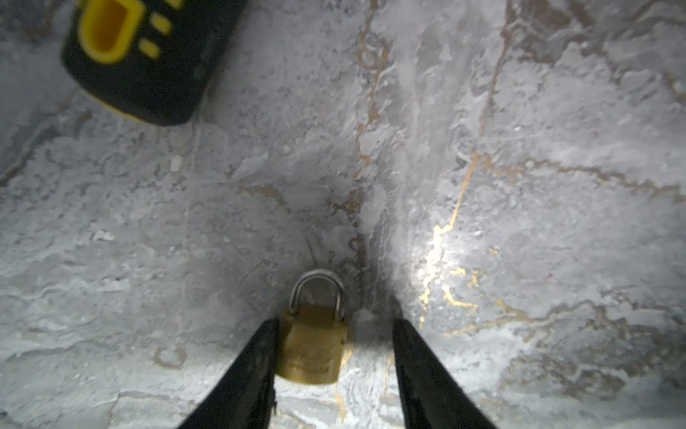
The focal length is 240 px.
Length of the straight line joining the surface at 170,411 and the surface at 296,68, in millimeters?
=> 146 mm
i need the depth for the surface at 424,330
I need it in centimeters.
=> 9.6 cm
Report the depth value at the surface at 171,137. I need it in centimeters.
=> 8.2 cm
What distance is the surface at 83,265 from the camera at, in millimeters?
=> 94 mm
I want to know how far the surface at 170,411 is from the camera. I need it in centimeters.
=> 10.8 cm
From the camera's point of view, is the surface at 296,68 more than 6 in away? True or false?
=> false
